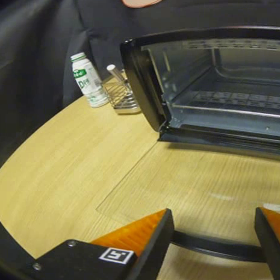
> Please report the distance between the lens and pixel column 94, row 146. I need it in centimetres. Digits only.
43.8
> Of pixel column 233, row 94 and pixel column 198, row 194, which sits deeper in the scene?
pixel column 233, row 94
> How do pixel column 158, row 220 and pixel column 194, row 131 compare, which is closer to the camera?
pixel column 158, row 220
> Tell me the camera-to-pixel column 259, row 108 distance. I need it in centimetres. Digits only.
26.9
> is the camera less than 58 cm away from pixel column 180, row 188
Yes
